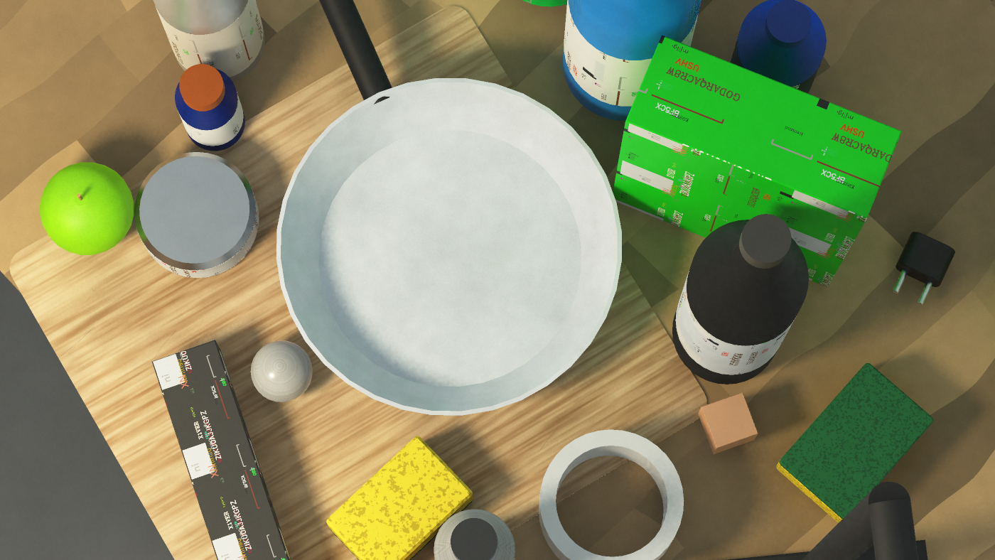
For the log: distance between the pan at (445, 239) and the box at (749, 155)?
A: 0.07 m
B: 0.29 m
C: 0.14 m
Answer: B
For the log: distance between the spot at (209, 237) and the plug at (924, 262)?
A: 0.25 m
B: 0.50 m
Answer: B
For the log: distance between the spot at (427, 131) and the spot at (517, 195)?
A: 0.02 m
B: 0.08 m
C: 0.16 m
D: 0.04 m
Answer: B
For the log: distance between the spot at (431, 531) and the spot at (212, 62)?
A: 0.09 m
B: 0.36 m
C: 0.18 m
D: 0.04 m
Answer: B
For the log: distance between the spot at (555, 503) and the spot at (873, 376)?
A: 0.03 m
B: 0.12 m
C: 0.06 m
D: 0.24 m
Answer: D
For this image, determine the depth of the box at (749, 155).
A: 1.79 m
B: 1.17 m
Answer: A
